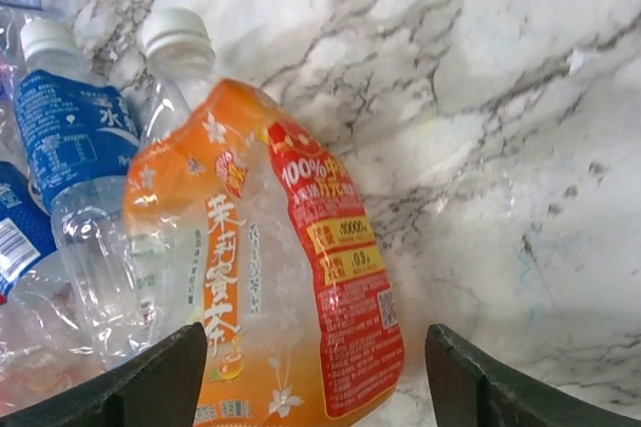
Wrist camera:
Q: For someone behind the camera facing the same way, is the label @ 78,130 on their right-hand side?
A: No
Q: Splitting the image down the middle and listing items per half, on which half's list, right or left, does the label @ 78,130 appear?
A: Left
